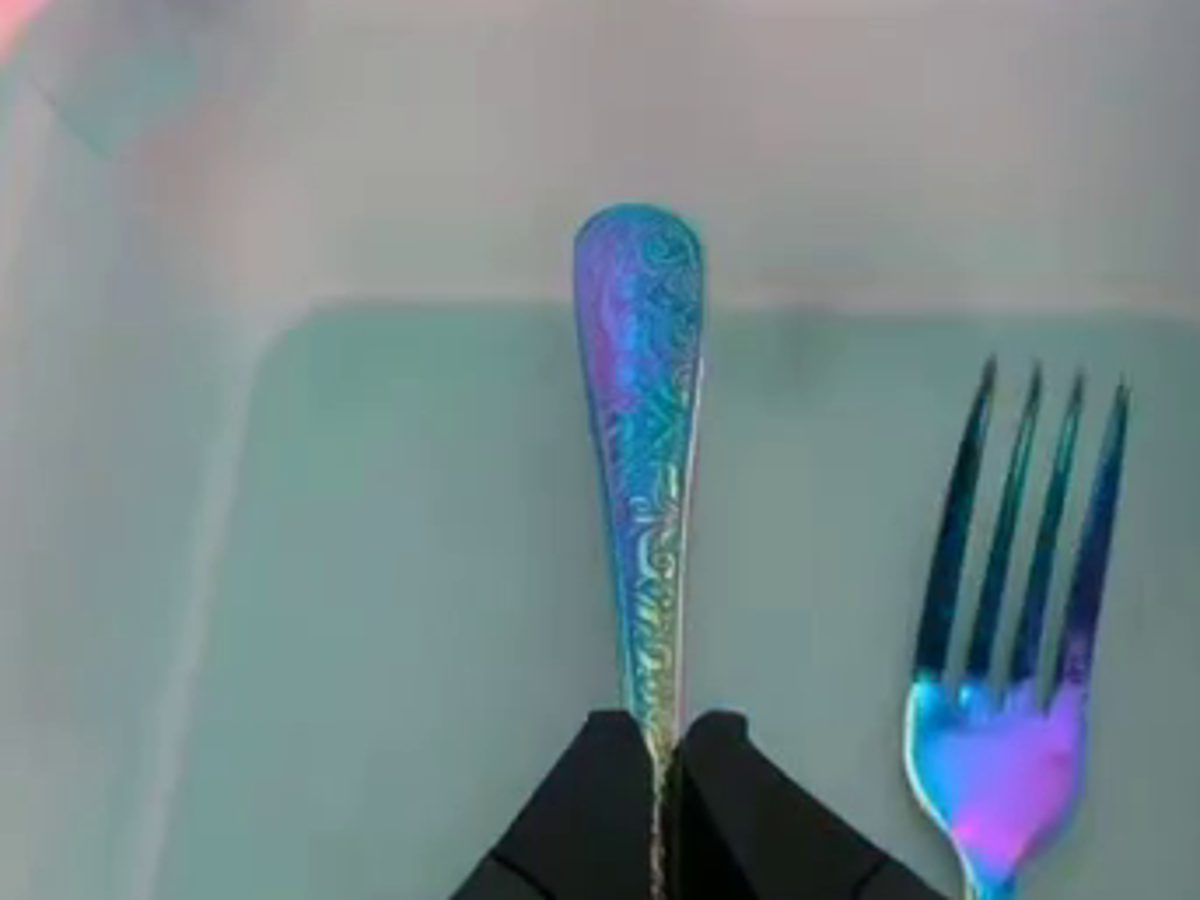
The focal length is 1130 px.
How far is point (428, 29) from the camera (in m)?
0.224
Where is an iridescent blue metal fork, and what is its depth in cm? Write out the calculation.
Pixel: (995, 723)
Edge pixels: (916, 635), (1090, 657)
Size in pixels = sqrt((1090 - 916)^2 + (657 - 635)^2) = 175 px
Actual size ≈ 2.5 cm
Depth = focal length * actual size / size in pixels = 1130 * 2.5 / 175 = 16.1 cm
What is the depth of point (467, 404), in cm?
19.3
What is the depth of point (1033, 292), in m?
0.186
